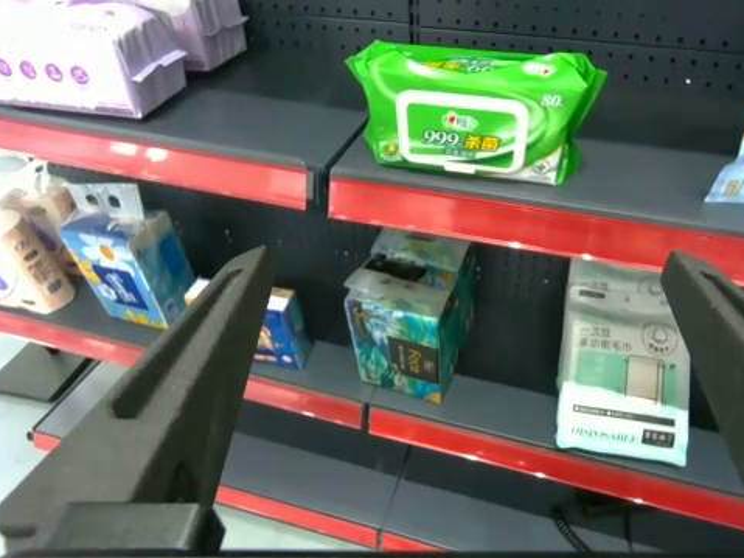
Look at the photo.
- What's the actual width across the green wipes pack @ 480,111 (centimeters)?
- 10.7 cm
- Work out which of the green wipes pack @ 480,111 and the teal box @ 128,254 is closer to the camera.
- the green wipes pack
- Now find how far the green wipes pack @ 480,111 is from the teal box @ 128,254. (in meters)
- 0.568 m
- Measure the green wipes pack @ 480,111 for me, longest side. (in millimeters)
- 186 mm
